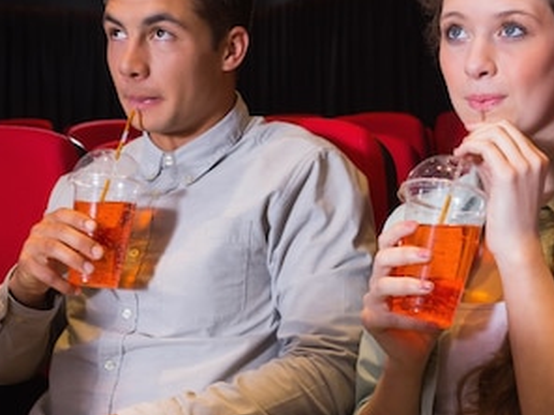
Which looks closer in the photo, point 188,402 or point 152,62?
point 188,402

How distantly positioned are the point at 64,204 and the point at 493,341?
0.88 metres

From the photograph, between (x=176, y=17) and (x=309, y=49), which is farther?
(x=309, y=49)

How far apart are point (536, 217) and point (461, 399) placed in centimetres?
28

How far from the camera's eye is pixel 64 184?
205cm

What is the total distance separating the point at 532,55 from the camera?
1.46 meters

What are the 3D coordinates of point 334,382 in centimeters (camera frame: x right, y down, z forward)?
(8, 26, 167)

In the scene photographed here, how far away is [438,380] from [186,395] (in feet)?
1.26

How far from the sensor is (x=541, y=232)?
4.85ft

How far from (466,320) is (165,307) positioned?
20.7 inches

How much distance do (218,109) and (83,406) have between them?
55 cm

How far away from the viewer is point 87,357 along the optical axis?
6.01 feet

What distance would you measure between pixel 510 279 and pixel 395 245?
14 centimetres

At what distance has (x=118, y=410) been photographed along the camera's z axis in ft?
5.84

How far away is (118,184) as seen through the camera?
1643 mm

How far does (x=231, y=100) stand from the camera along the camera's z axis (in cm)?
200

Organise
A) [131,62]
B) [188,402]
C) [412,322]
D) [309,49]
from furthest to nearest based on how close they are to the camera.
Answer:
[309,49]
[131,62]
[188,402]
[412,322]

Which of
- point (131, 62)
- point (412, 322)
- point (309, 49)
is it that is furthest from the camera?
point (309, 49)

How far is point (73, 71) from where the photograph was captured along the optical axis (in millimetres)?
13852

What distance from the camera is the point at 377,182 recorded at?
2.21 meters

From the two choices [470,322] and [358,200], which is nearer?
[470,322]

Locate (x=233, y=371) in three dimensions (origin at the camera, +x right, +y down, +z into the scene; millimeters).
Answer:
(-67, 251, 1738)

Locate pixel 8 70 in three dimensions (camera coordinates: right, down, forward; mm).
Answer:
(-3214, -1647, 13626)
